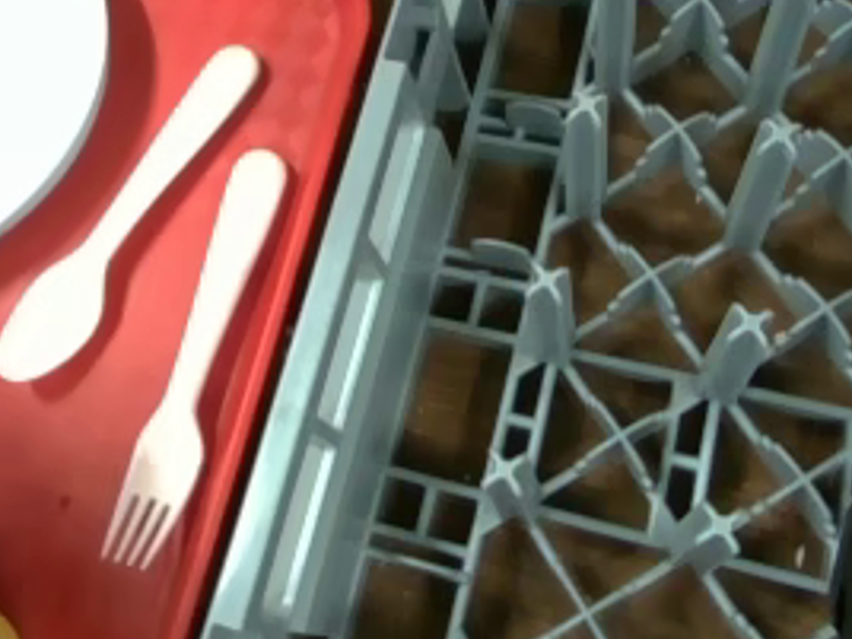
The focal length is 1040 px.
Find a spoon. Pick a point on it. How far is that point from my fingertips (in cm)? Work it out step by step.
Where the fingertips would meet: pixel (340, 547), depth ≈ 9.5 cm
Spoon: pixel (58, 313), depth ≈ 38.6 cm
Forward = object depth - fingertip depth = 38.6 - 9.5 = 29.1 cm
Right of the fingertips ≈ -10.6 cm
Down from the fingertips ≈ 1.9 cm
Distance = sqrt(forward^2 + right^2 + down^2) = sqrt(29.1^2 + (-10.6)^2 + 1.9^2) = 31.0 cm
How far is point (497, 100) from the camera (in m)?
0.380
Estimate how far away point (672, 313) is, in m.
0.336
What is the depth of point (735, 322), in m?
0.307
